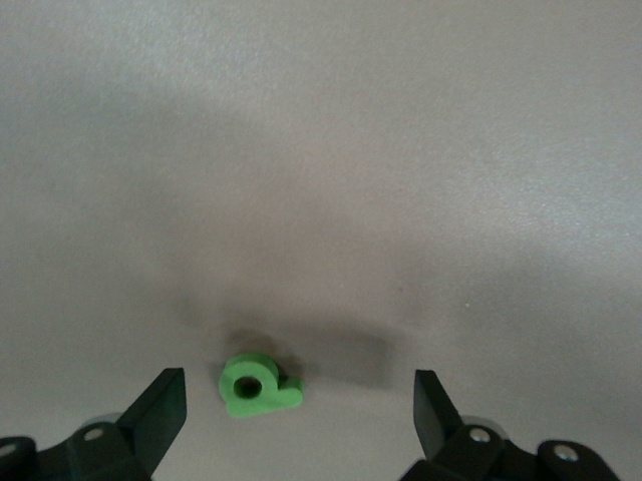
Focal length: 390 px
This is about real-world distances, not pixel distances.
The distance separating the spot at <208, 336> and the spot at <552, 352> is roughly 14.4 cm.
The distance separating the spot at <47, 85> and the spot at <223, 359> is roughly 12.5 cm.
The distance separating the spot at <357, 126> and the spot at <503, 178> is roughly 5.9 cm.
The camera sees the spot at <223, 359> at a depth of 16.4 cm.
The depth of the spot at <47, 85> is 14.2 cm.
